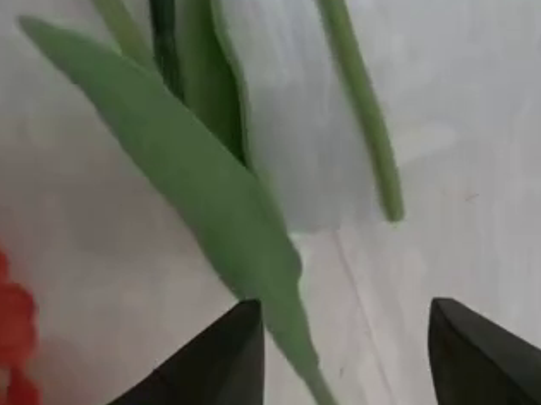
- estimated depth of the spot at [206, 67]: 11.8 centimetres
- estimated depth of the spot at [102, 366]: 13.4 centimetres
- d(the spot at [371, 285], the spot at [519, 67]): 6.5 centimetres
